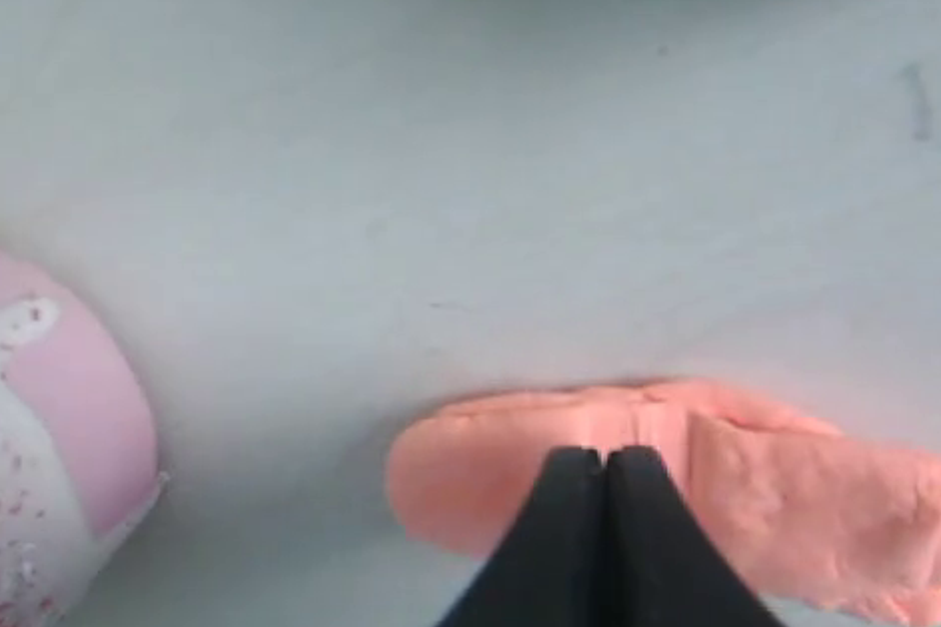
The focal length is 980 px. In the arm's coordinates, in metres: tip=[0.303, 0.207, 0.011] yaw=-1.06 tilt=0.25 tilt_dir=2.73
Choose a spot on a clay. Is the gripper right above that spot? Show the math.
Clay: at (820, 508)
Going straight down, the gripper lands at: (629, 434)
Gap right in the image ~ 0.026 m
Gap up in the image ~ -0.002 m
Image right, in the arm's axes = (cos(yaw), sin(yaw)) = (cos(-1.06), sin(-1.06)) = (0.489, -0.872)
Image up, in the arm's axes = (-sin(yaw), cos(yaw)) = (0.872, 0.489)
Move = gap right * image right + gap up * image up = 0.026 * (0.489, -0.872) + (-0.002) * (0.872, 0.489) = (0.011, -0.024) m
Goal = tip + move = (0.303, 0.207) + (0.011, -0.024) = (0.314, 0.183) m
Distance to move = sqrt(0.011**2 + (-0.024)**2) = 0.026 m
Lined up (within 0.02 m)? 0.026 >= 0.02, so no
